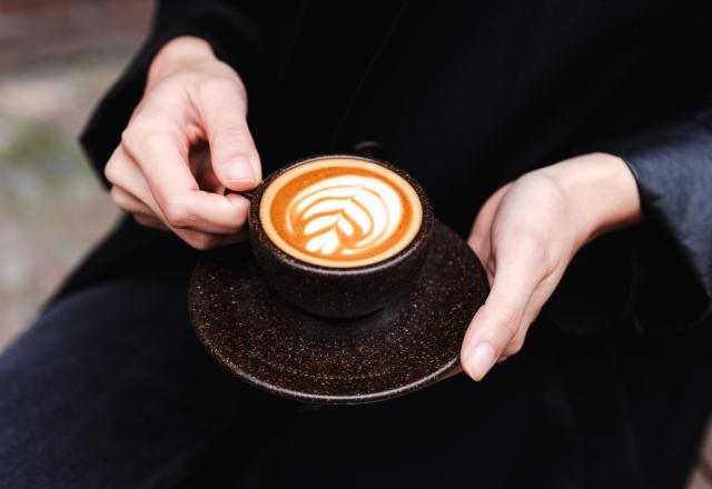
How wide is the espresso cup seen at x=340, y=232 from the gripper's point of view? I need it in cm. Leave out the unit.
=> 8.5
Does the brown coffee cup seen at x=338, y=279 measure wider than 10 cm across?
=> no
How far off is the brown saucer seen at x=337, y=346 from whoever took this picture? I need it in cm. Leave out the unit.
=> 46.8
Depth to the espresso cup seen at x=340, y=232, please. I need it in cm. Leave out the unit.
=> 48.5
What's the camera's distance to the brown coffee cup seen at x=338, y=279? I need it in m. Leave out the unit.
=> 0.449
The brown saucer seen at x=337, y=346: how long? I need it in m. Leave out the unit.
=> 0.126
